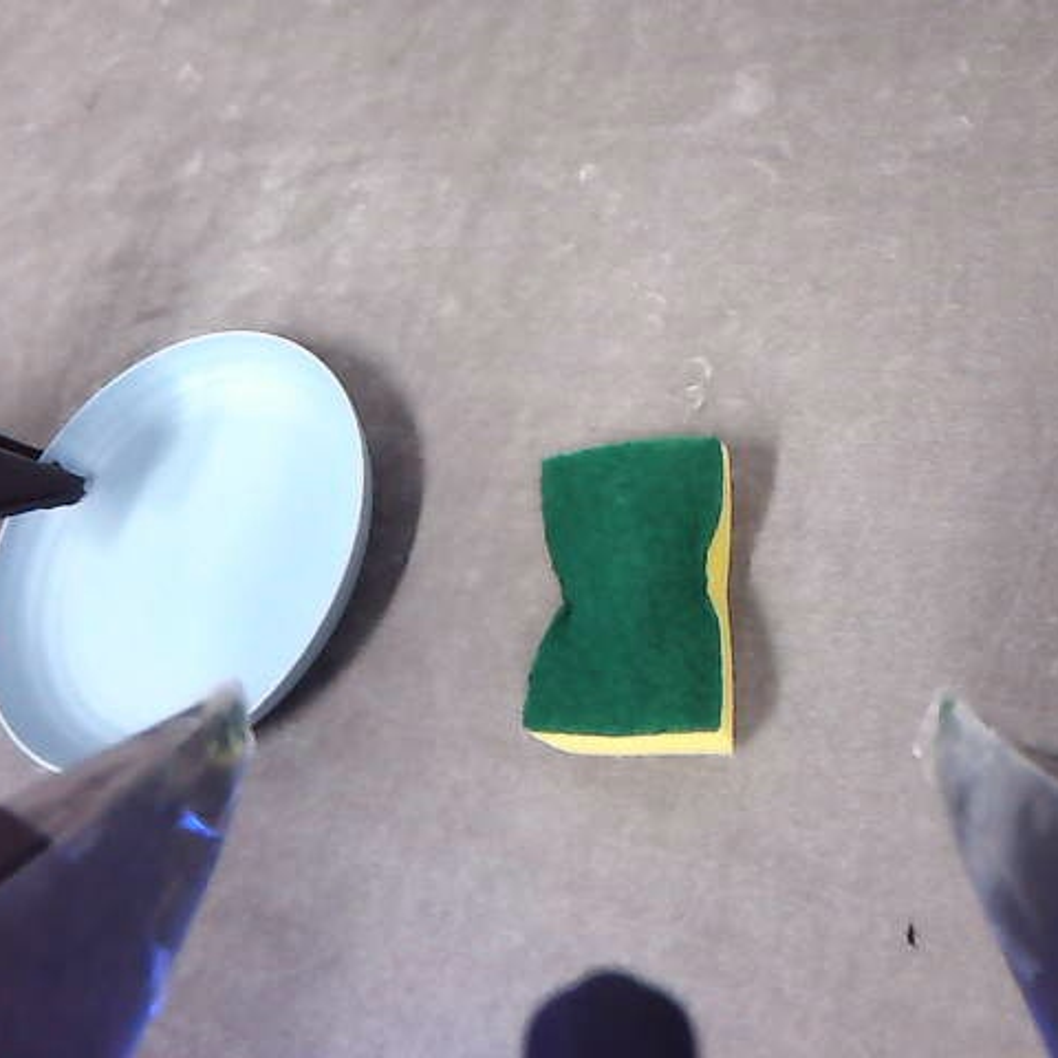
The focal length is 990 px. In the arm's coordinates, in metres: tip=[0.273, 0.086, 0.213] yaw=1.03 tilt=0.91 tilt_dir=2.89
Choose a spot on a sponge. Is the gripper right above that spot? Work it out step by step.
Sponge: pixel (633, 583)
Where the gripper would land: (833, 934)
Error right in the picture ~ -0.047 m
Error up in the picture ~ 0.101 m
Picture right, in the arm's axes = (cos(yaw), sin(yaw)) = (cos(1.03), sin(1.03)) = (0.515, 0.857)
Picture up, in the arm's axes = (-sin(yaw), cos(yaw)) = (-0.857, 0.515)
Move = error right * picture right + error up * picture up = -0.047 * (0.515, 0.857) + 0.101 * (-0.857, 0.515) = (-0.111, 0.012) m
Goal = tip + move = (0.273, 0.086) + (-0.111, 0.012) = (0.162, 0.098) m
Distance to move = sqrt((-0.111)**2 + 0.012**2) = 0.112 m
Lined up (within 0.02 m)? 0.112 >= 0.02, so no
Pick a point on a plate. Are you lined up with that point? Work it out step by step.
Plate: pixel (184, 554)
Where the gripper would land: (833, 934)
Error right in the picture ~ -0.263 m
Error up in the picture ~ 0.162 m
Picture right, in the arm's axes = (cos(yaw), sin(yaw)) = (cos(1.03), sin(1.03)) = (0.515, 0.857)
Picture up, in the arm's axes = (-sin(yaw), cos(yaw)) = (-0.857, 0.515)
Move = error right * picture right + error up * picture up = -0.263 * (0.515, 0.857) + 0.162 * (-0.857, 0.515) = (-0.274, -0.142) m
Goal = tip + move = (0.273, 0.086) + (-0.274, -0.142) = (-0.001, -0.056) m
Distance to move = sqrt((-0.274)**2 + (-0.142)**2) = 0.309 m
Lined up (within 0.02 m)? 0.309 >= 0.02, so no
